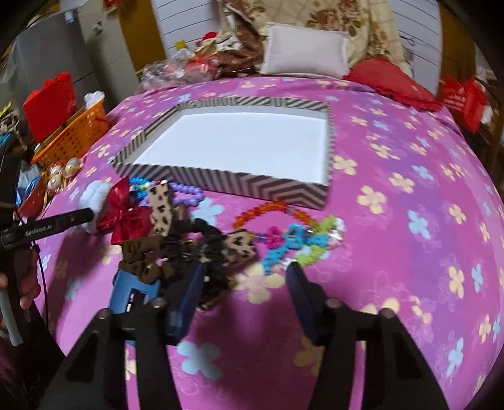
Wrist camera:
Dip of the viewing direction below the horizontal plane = 50 degrees
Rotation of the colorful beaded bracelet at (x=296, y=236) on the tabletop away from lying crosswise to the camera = 20 degrees
